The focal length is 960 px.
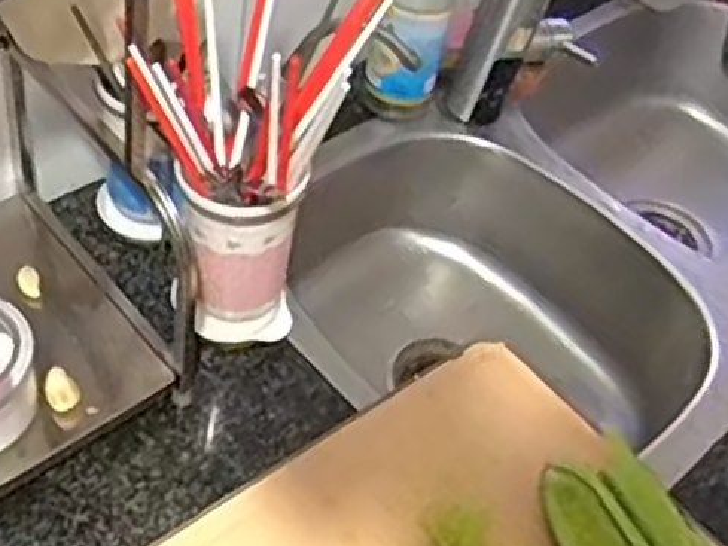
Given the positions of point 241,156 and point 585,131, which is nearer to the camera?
point 241,156

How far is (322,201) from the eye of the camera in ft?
3.179

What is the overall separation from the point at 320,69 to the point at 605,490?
0.335 metres

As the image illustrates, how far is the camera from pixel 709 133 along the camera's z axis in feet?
4.017

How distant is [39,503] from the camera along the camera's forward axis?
0.611 meters

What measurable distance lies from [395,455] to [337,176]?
366mm

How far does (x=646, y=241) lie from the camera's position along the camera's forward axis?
883mm

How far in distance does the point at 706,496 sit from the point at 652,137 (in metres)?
0.620

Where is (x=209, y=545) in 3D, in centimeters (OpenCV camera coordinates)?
(-9.5, 16.2, 58.8)

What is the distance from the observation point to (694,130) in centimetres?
122.4

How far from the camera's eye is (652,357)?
914mm

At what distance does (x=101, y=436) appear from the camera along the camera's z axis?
64.8 centimetres

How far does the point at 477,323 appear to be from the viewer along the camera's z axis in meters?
0.994

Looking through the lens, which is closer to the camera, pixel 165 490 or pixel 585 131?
pixel 165 490

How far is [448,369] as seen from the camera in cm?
72.6

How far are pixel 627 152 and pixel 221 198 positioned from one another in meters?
0.781

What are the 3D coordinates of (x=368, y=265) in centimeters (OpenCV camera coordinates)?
(0.2, -1.0, 99.8)

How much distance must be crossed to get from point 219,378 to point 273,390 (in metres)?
0.040

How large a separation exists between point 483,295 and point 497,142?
158mm

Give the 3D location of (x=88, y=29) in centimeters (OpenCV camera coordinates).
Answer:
(-16.7, -14.8, 55.9)
